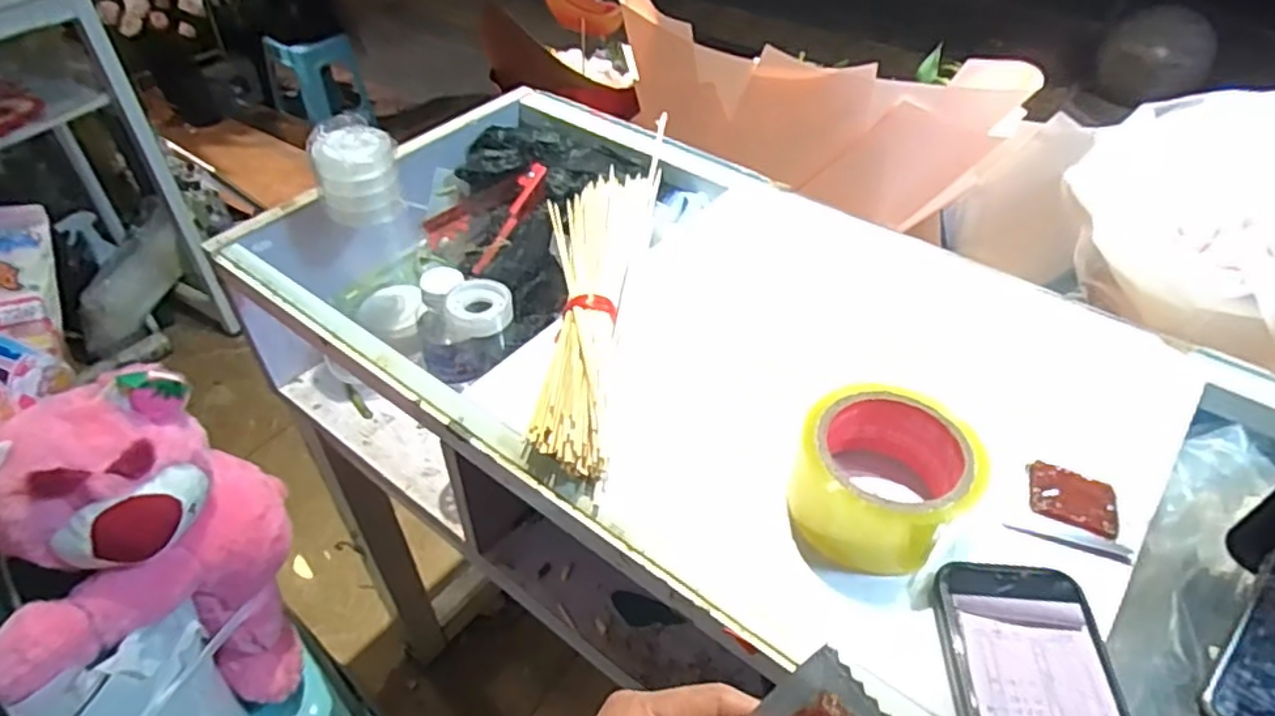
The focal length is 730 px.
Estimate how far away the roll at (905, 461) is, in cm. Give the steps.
Opposite edges: (789, 479), (989, 479)
Real size ≈ 11.7 cm
Apparent size = 989 − 789 = 200 px
Distance = focal length × real size / apparent size = 730 × 11.7 / 200 = 42.7 cm
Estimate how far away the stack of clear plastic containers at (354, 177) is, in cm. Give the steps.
Opposite edges: (355, 114), (355, 227)
Real size ≈ 10.0 cm
Apparent size = 227 − 114 = 113 px
Distance = focal length × real size / apparent size = 730 × 10.0 / 113 = 64.6 cm
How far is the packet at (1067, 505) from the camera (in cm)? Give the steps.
Opposite edges: (1028, 482), (1118, 515)
Real size ≈ 5.8 cm
Apparent size = √((1118 − 1028)² + (515 − 482)²) = 96 px
Distance = focal length × real size / apparent size = 730 × 5.8 / 96 = 44.1 cm
